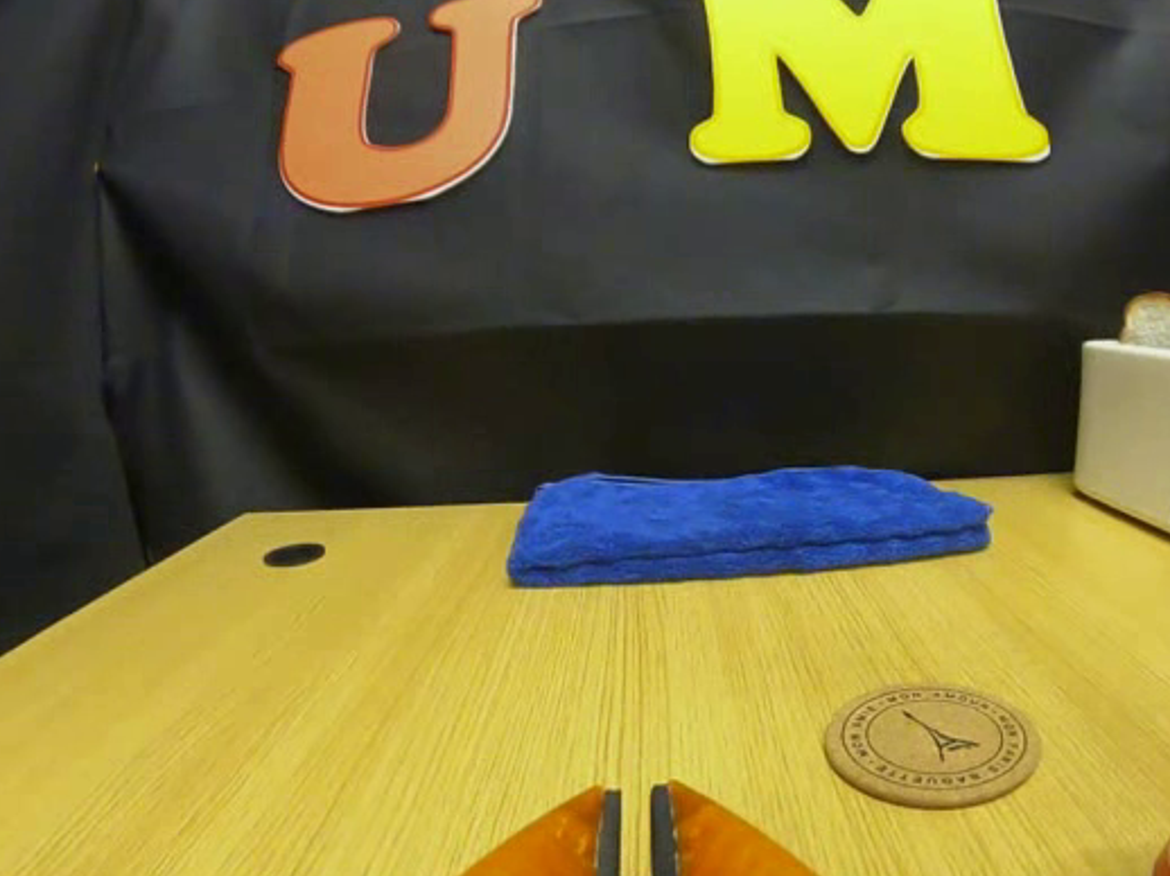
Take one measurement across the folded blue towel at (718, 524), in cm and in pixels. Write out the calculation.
True size ≈ 33.4 cm
Opposite edges: (516, 533), (990, 512)
Apparent size = √((990 − 516)² + (533 − 512)²) = 474 px
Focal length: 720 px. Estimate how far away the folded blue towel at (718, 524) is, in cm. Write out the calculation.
Distance = focal length × true size / apparent size = 720 × 33.4 / 474 = 50.7 cm
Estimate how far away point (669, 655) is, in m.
0.36
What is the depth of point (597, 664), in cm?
35.3
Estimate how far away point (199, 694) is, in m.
0.32
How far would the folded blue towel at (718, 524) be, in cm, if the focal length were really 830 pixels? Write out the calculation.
Distance = focal length × true size / apparent size = 830 × 33.4 / 474 = 58.5 cm
